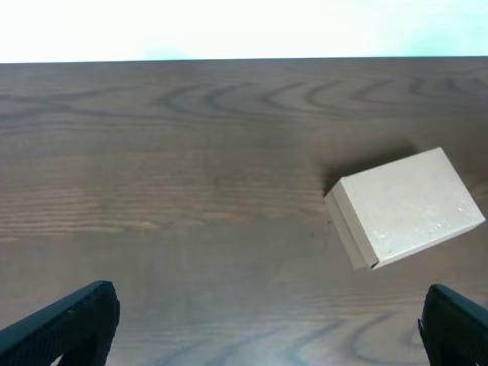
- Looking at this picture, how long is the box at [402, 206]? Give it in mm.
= 216
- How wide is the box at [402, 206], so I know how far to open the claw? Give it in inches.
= 5.5
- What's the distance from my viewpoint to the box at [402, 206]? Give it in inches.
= 20.0
